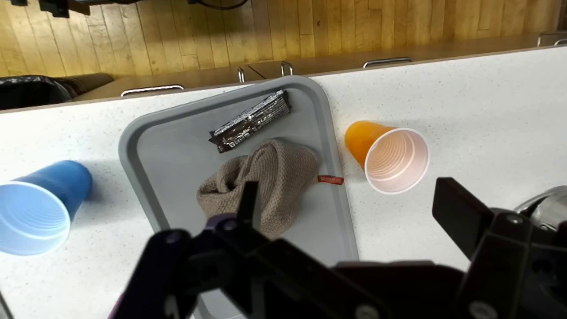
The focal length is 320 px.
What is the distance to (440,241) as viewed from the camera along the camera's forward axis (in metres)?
0.638

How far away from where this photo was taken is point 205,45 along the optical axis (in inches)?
48.49

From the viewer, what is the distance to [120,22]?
3.789 feet

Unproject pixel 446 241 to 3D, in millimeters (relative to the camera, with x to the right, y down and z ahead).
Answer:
(317, 169, 641)

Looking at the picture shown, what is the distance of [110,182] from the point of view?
0.468 m

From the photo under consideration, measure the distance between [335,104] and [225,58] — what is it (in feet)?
2.875

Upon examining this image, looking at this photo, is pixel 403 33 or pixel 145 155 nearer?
pixel 145 155

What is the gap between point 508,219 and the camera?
111 mm

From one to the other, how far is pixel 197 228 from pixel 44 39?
3.503 feet

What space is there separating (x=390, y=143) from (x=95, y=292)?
519mm

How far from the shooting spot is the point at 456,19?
1.381 meters

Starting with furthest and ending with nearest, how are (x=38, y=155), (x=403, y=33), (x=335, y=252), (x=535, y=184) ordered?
(x=403, y=33) > (x=535, y=184) > (x=335, y=252) > (x=38, y=155)

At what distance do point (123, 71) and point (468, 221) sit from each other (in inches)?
52.13

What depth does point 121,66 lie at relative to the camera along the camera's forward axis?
1.203 m

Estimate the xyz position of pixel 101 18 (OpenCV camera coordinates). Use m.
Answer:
(-0.651, -0.483, 1.140)

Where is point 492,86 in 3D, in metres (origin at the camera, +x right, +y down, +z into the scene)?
(0.347, -0.118, 0.545)

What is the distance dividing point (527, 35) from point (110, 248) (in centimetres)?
176.4

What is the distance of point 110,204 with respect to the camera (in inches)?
18.81

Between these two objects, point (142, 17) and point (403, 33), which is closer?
point (142, 17)

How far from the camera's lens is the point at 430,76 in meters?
0.517

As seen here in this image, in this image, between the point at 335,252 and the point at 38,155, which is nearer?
the point at 38,155

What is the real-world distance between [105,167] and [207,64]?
34.68 inches

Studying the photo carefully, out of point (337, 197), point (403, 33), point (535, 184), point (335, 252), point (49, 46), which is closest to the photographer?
point (337, 197)
